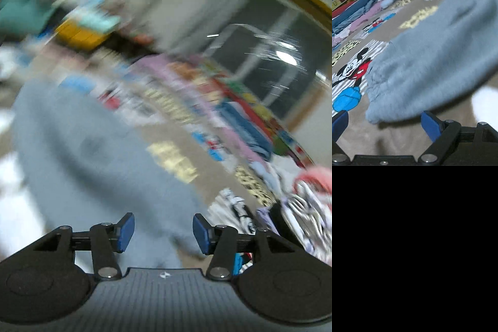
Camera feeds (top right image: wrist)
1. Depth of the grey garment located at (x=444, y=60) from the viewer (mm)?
Roughly 184 millimetres.
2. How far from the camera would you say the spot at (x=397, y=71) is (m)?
About 0.238 metres.
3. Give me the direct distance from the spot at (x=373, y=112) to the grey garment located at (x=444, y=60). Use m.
Just about 0.109 metres.
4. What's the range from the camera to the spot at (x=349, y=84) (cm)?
Close to 37.3 centimetres.
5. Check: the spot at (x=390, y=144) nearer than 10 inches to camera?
yes
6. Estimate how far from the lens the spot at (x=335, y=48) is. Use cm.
The spot at (x=335, y=48) sits about 105.6 centimetres away.
